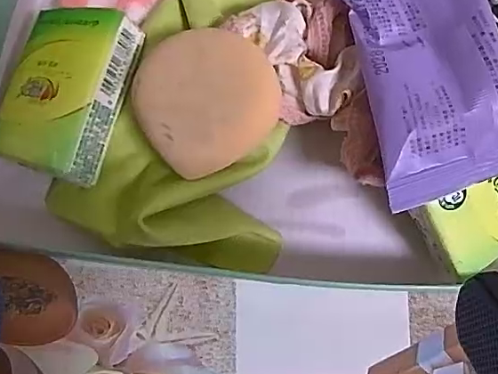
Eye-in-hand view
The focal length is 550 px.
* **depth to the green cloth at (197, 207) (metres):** 0.192
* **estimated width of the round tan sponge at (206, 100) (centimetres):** 4.9
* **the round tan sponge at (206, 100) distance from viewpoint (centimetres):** 18.1
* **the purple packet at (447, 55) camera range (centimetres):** 17.1
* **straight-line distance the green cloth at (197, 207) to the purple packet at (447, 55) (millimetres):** 101
